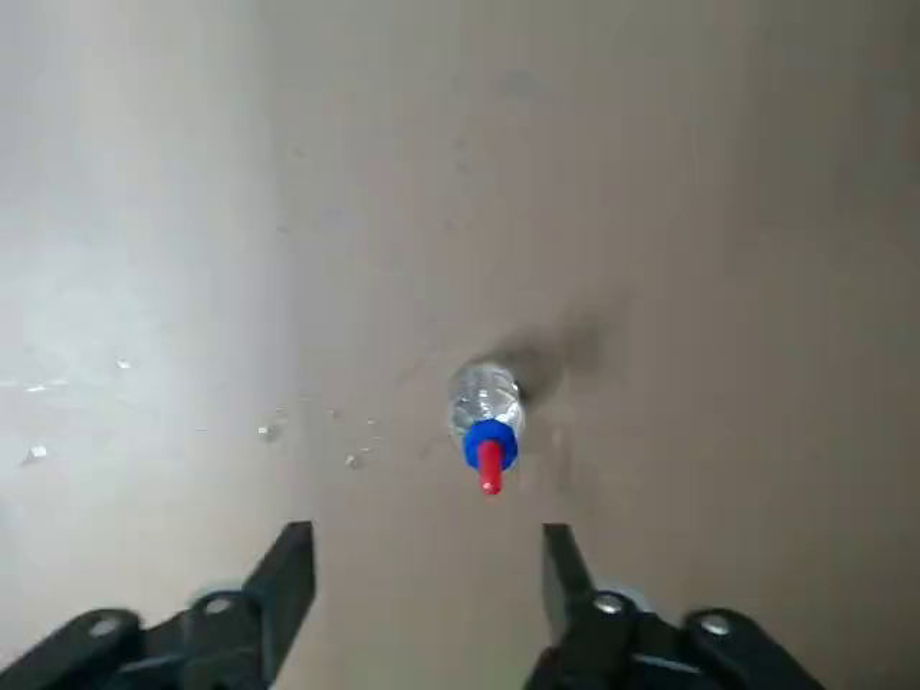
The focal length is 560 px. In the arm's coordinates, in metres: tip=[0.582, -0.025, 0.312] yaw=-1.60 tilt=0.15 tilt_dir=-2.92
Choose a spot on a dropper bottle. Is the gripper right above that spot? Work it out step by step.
Dropper bottle: at (488, 411)
Where the gripper would land: (438, 321)
Offset right in the picture ≈ 0.033 m
Offset up in the picture ≈ -0.045 m
Picture right, in the arm's axes = (cos(yaw), sin(yaw)) = (cos(-1.60), sin(-1.60)) = (-0.029, -1.000)
Picture up, in the arm's axes = (-sin(yaw), cos(yaw)) = (1.000, -0.029)
Move = offset right * picture right + offset up * picture up = 0.033 * (-0.029, -1.000) + (-0.045) * (1.000, -0.029) = (-0.046, -0.032) m
Target = tip + move = (0.582, -0.025) + (-0.046, -0.032) = (0.536, -0.057) m
Distance to move = sqrt((-0.046)^2 + (-0.032)^2) = 0.056 m
Lined up (within 0.02 m)? 0.056 >= 0.02, so no
